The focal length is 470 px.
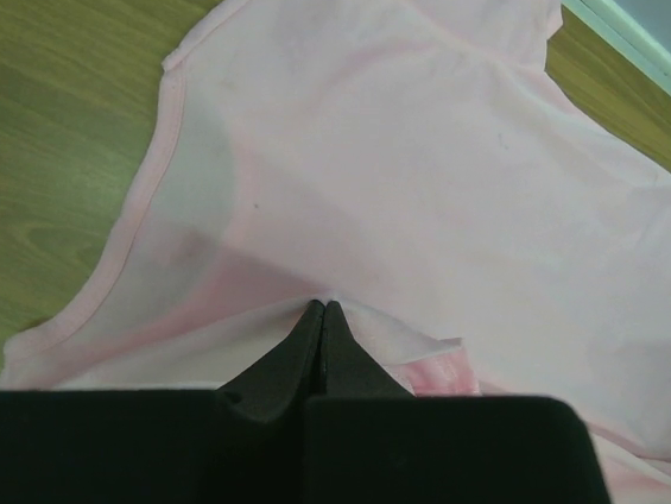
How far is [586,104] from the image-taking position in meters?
0.361

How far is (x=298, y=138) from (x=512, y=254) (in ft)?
0.594

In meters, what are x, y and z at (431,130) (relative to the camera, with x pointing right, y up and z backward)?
(0.067, 0.085, -0.323)

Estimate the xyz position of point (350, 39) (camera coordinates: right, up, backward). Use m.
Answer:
(0.010, 0.138, -0.303)

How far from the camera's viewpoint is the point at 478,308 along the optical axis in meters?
0.341

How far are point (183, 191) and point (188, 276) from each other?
5.0 cm

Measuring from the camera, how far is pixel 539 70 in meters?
0.346

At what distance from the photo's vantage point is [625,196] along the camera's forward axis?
0.377m

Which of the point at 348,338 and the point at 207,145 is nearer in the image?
the point at 348,338

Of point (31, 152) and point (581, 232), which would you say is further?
point (581, 232)

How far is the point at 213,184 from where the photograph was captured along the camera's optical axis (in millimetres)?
283

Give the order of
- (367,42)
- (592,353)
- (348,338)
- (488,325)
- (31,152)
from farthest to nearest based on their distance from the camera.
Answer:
(592,353) → (488,325) → (367,42) → (31,152) → (348,338)

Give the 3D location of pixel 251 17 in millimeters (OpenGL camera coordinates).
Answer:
(-51, 143, -284)

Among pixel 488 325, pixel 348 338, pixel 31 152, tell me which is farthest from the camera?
pixel 488 325

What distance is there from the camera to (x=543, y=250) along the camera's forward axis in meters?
0.356

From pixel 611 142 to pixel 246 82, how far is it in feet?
0.953

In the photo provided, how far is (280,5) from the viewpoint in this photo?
289 mm

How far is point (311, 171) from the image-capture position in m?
0.300

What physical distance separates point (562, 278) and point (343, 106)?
0.712 feet

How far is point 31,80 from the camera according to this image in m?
0.253

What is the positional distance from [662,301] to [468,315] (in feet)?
0.640

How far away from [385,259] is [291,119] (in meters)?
0.111

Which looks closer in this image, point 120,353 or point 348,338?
point 348,338
